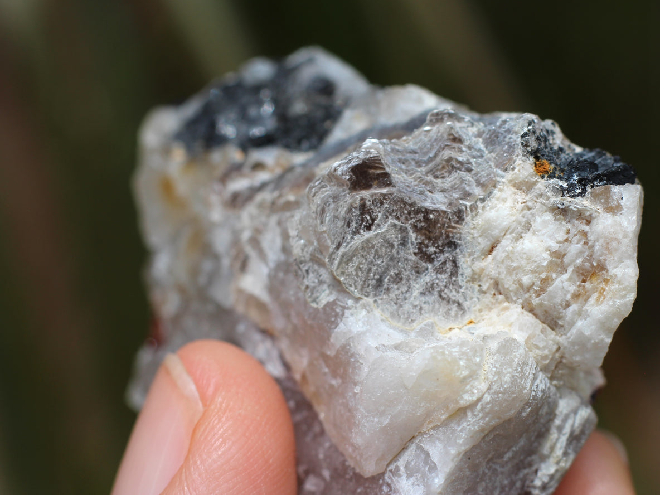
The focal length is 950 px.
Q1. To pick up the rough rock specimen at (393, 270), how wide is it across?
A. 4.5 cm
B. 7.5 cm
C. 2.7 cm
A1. A. 4.5 cm

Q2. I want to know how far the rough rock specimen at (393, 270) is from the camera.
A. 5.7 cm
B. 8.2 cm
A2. B. 8.2 cm

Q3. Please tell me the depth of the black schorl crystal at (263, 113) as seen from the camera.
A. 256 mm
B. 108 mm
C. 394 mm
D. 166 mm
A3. B. 108 mm

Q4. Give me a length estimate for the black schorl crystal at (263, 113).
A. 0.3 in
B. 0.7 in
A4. B. 0.7 in

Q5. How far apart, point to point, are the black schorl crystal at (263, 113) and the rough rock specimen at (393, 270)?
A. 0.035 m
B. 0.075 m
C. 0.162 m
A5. A. 0.035 m

